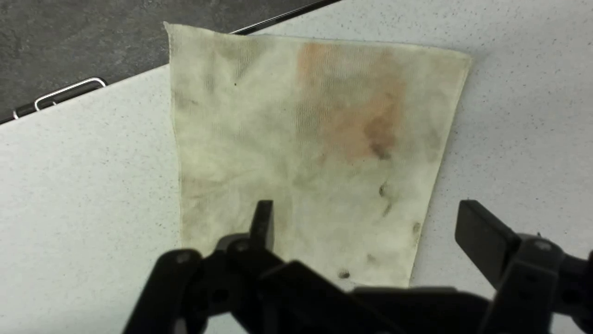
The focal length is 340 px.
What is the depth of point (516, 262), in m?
0.10
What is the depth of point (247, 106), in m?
0.35
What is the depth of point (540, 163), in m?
0.37
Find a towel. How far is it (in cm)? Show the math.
Pixel: (313, 117)
Endpoints: (177, 146), (438, 169)
Size in the image = sqrt((438 - 177)^2 + (169 - 146)^2) = 262 px
True size: about 28.4 cm
Depth = focal length * true size / size in the image = 340 * 28.4 / 262 = 36.9 cm
